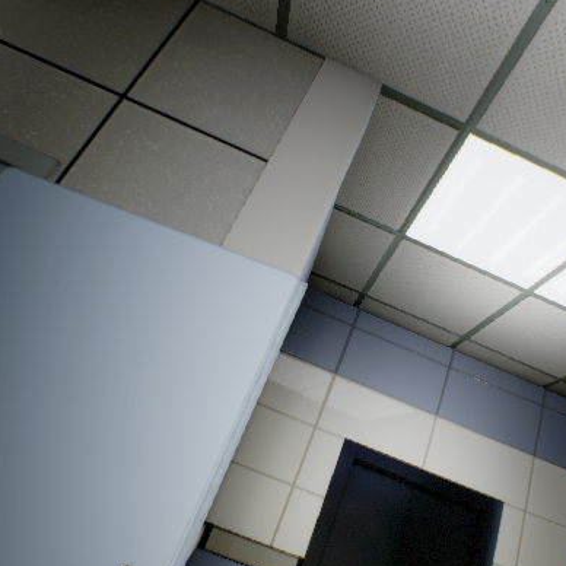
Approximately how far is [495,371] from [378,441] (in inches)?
54.7

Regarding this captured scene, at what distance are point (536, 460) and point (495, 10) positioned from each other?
3681 millimetres

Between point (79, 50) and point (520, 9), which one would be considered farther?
point (79, 50)

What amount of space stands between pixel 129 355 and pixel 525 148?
2.03 m

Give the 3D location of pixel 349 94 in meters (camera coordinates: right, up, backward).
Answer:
(0.33, 0.88, -2.26)

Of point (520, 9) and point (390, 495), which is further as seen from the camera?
point (390, 495)

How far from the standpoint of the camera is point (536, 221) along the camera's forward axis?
2.57 meters

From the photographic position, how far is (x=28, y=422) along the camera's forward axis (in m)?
1.39

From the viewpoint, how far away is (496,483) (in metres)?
3.75

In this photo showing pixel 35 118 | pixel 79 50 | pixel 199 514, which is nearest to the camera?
pixel 199 514

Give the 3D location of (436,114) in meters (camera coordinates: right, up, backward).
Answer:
(0.78, 0.83, -2.33)

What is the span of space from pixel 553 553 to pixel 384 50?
13.4 feet

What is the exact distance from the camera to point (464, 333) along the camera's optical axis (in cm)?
393

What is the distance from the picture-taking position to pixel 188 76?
2.23m

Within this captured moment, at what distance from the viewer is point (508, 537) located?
356 cm

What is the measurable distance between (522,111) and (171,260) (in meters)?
1.70

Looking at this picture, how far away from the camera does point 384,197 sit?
2965mm

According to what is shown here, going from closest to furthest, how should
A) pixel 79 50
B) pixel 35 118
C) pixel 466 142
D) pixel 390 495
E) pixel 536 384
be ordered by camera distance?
pixel 35 118 < pixel 79 50 < pixel 466 142 < pixel 390 495 < pixel 536 384

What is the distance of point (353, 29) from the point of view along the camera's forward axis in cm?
217

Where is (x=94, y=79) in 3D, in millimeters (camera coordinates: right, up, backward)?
(-756, 826, -2152)

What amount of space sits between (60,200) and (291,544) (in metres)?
2.95

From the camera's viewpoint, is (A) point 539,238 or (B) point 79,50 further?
(A) point 539,238

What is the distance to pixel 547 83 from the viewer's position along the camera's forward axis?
1953 mm
